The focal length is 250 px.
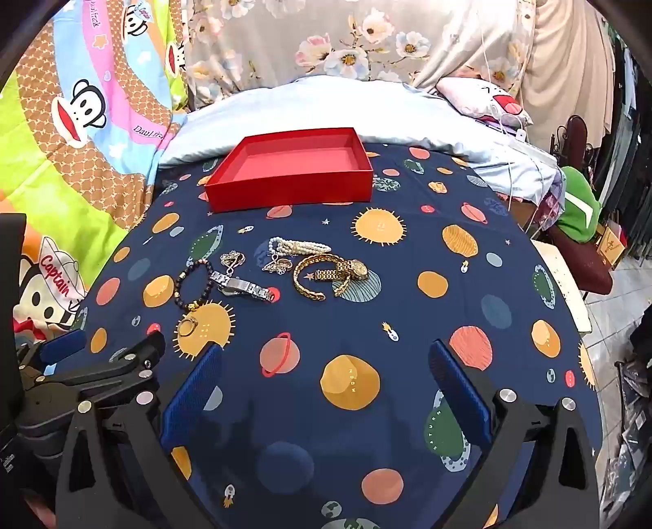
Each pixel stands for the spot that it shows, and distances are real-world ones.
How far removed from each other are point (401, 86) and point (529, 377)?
131.5 centimetres

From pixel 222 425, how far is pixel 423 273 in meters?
0.243

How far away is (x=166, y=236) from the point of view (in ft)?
1.066

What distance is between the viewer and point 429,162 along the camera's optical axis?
0.459 m

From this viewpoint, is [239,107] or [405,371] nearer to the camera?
[405,371]

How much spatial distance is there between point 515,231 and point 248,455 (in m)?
0.436

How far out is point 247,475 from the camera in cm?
13.5

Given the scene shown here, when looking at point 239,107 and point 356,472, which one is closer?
point 356,472

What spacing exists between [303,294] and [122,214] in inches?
18.46

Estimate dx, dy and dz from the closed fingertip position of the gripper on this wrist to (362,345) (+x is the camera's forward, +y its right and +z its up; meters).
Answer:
(0.080, 0.029, -0.025)

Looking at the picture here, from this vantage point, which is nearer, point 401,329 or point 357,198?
point 401,329

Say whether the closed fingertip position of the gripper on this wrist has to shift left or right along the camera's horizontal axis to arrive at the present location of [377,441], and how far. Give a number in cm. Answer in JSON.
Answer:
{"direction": "right", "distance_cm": 3.6}

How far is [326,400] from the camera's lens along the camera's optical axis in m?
0.179

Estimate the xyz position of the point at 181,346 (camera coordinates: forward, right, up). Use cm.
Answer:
(20.8, -14.1, -7.0)

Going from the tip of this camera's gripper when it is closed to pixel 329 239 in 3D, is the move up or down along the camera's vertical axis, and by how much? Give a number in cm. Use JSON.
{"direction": "up", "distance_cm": 7.7}

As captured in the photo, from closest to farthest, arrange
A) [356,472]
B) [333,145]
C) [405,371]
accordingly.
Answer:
[356,472] → [405,371] → [333,145]

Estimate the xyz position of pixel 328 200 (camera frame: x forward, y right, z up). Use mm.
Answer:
(346, 2, 104)

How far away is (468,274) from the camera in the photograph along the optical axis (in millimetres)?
256

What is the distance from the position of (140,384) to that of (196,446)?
0.112 meters

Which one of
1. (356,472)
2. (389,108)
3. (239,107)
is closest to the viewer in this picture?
(356,472)

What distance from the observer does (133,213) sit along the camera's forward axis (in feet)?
1.344

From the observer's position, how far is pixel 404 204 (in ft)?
1.129

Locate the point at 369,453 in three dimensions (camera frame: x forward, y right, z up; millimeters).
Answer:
(148, 30, -131)

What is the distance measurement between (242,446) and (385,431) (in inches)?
4.29

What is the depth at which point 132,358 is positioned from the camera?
0.315ft

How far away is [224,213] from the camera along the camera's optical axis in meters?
0.352

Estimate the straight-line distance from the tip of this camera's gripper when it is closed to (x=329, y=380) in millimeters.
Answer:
78
